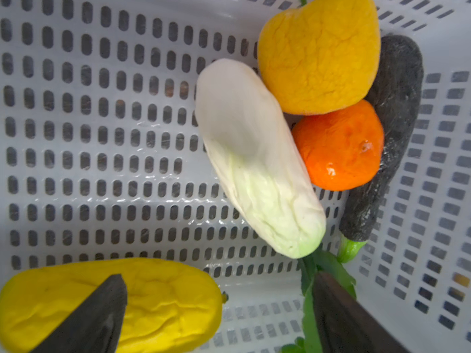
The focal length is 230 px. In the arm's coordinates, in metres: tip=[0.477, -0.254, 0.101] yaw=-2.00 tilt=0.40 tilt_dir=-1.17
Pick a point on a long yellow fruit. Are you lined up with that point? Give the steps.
Long yellow fruit: pixel (173, 311)
Where the gripper would land: (183, 215)
Offset right in the image: about -0.013 m
Offset up in the image: about -0.031 m
Image right, in the arm's axes = (cos(yaw), sin(yaw)) = (cos(-2.00), sin(-2.00)) = (-0.416, -0.909)
Image up, in the arm's axes = (-sin(yaw), cos(yaw)) = (0.909, -0.416)
Move = offset right * image right + offset up * image up = -0.013 * (-0.416, -0.909) + (-0.031) * (0.909, -0.416) = (-0.023, 0.025) m
New position = tip + move = (0.477, -0.254) + (-0.023, 0.025) = (0.454, -0.229) m
Length of the move = sqrt((-0.023)^2 + 0.025^2) = 0.034 m
Lined up (within 0.02 m)? 0.034 >= 0.02, so no
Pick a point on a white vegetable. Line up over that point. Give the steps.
White vegetable: pixel (256, 160)
Where the gripper would land: (183, 215)
Offset right in the image: about 0.031 m
Offset up in the image: about 0.045 m
Image right, in the arm's axes = (cos(yaw), sin(yaw)) = (cos(-2.00), sin(-2.00)) = (-0.416, -0.909)
Image up, in the arm's axes = (-sin(yaw), cos(yaw)) = (0.909, -0.416)
Move = offset right * image right + offset up * image up = 0.031 * (-0.416, -0.909) + 0.045 * (0.909, -0.416) = (0.028, -0.047) m
New position = tip + move = (0.477, -0.254) + (0.028, -0.047) = (0.505, -0.301) m
Length of the move = sqrt(0.028^2 + (-0.047)^2) = 0.055 m
Lined up to begin with (within 0.02 m)? 0.055 >= 0.02, so no
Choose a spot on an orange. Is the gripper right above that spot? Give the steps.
Orange: pixel (338, 138)
Where the gripper would land: (183, 215)
Offset right in the image: about 0.084 m
Offset up in the image: about 0.054 m
Image right, in the arm's axes = (cos(yaw), sin(yaw)) = (cos(-2.00), sin(-2.00)) = (-0.416, -0.909)
Image up, in the arm's axes = (-sin(yaw), cos(yaw)) = (0.909, -0.416)
Move = offset right * image right + offset up * image up = 0.084 * (-0.416, -0.909) + 0.054 * (0.909, -0.416) = (0.014, -0.099) m
New position = tip + move = (0.477, -0.254) + (0.014, -0.099) = (0.491, -0.353) m
Length of the move = sqrt(0.014^2 + (-0.099)^2) = 0.100 m
Lined up (within 0.02 m)? 0.100 >= 0.02, so no
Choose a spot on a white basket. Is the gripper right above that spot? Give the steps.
White basket: pixel (1, 162)
Where the gripper would land: (183, 215)
Offset right in the image: about -0.104 m
Offset up in the image: about 0.042 m
Image right, in the arm's axes = (cos(yaw), sin(yaw)) = (cos(-2.00), sin(-2.00)) = (-0.416, -0.909)
Image up, in the arm's axes = (-sin(yaw), cos(yaw)) = (0.909, -0.416)
Move = offset right * image right + offset up * image up = -0.104 * (-0.416, -0.909) + 0.042 * (0.909, -0.416) = (0.081, 0.077) m
New position = tip + move = (0.477, -0.254) + (0.081, 0.077) = (0.558, -0.177) m
Length of the move = sqrt(0.081^2 + 0.077^2) = 0.112 m
Lined up (within 0.02 m)? 0.112 >= 0.02, so no
